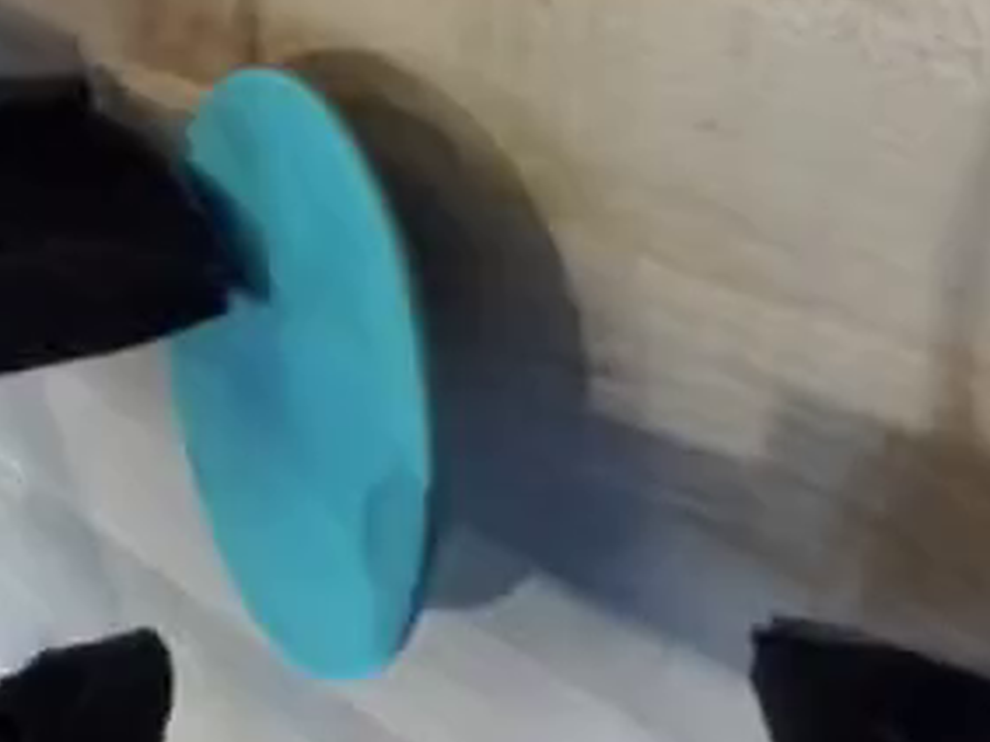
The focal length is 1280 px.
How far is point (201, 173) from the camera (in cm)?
25.8
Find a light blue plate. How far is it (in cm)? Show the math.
Pixel: (302, 393)
Endpoints: (265, 73), (332, 678)
Apparent size = √((332 - 265)² + (678 - 73)²) = 609 px
True size ≈ 11.2 cm
Distance = focal length · true size / apparent size = 1280 · 11.2 / 609 = 23.5 cm
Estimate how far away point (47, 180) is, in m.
0.249
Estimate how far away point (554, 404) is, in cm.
22.8
